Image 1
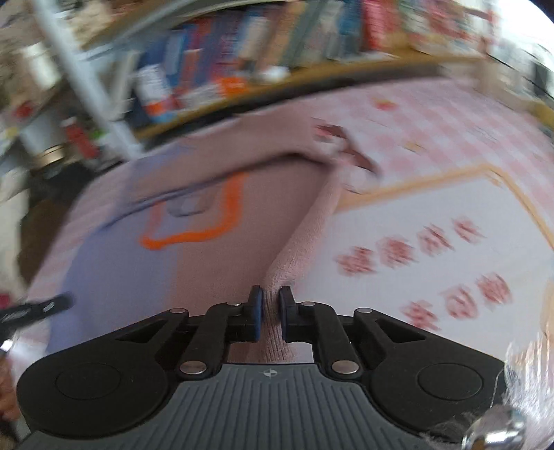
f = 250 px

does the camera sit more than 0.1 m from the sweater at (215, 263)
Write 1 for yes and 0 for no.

1

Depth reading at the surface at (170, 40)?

about 0.444 m

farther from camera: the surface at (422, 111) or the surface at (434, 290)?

the surface at (422, 111)

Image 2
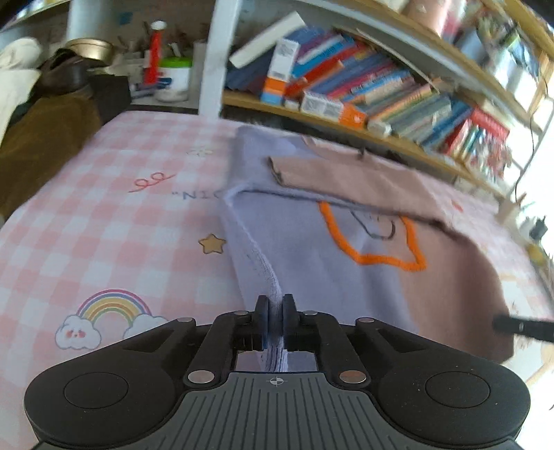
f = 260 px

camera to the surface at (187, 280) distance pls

about 0.206 m

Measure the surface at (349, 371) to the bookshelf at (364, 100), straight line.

about 0.625 m

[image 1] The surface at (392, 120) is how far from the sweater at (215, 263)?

about 0.317 m

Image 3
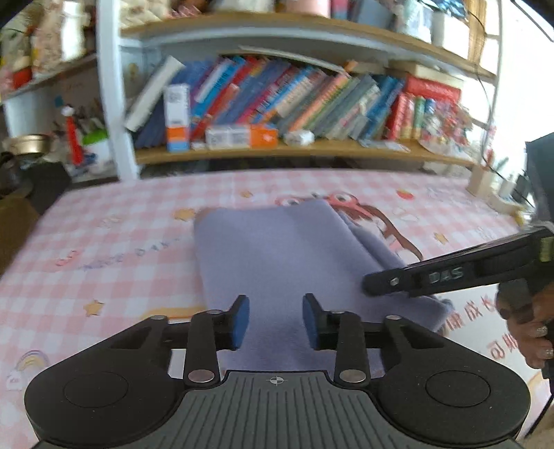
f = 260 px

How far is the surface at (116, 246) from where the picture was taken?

about 0.320 m

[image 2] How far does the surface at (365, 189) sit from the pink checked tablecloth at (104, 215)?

about 0.336 m

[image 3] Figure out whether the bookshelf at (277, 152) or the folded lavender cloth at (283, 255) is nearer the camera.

the folded lavender cloth

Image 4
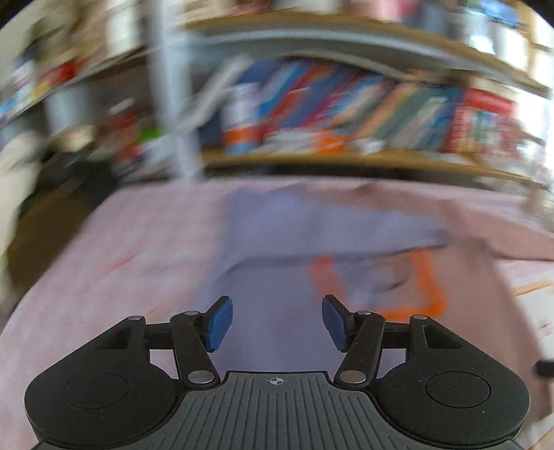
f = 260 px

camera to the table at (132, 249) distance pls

about 0.336 m

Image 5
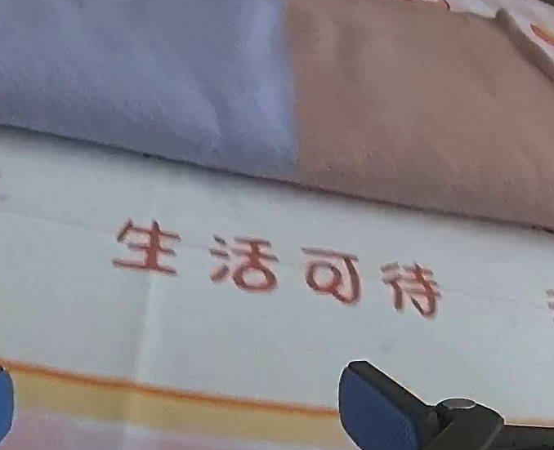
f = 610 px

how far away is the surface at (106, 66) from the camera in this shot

about 0.248 m

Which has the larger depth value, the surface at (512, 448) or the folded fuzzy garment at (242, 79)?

the folded fuzzy garment at (242, 79)

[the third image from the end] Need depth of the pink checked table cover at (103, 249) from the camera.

about 0.312 m

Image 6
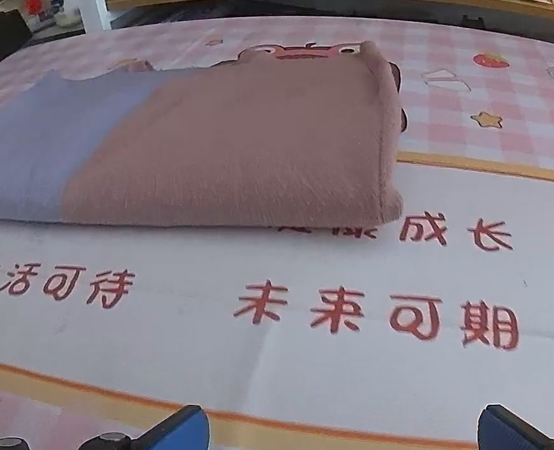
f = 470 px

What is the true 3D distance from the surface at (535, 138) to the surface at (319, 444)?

about 0.279 m

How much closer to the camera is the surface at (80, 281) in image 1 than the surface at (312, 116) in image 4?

0.207 m

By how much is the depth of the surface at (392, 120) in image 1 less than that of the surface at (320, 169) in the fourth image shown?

0.250 m

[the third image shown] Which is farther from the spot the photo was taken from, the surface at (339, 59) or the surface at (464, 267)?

the surface at (339, 59)

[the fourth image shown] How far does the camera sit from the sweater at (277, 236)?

about 0.331 m

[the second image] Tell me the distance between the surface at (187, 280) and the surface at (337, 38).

about 0.555 m

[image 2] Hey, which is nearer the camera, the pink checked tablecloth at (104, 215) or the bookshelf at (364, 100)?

the pink checked tablecloth

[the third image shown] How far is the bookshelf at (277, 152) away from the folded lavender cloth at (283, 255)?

about 0.345 m

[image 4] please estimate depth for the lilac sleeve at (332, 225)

about 0.347 m

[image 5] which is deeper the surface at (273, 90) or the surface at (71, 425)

the surface at (273, 90)

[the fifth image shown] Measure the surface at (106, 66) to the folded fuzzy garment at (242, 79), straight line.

about 0.062 m

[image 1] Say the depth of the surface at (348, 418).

about 0.039 m

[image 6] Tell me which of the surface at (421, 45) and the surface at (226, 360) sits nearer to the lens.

the surface at (226, 360)

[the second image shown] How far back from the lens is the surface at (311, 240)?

about 0.266 m

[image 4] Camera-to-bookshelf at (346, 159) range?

about 0.507 m

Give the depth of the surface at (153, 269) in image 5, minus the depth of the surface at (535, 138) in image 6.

-0.100 m

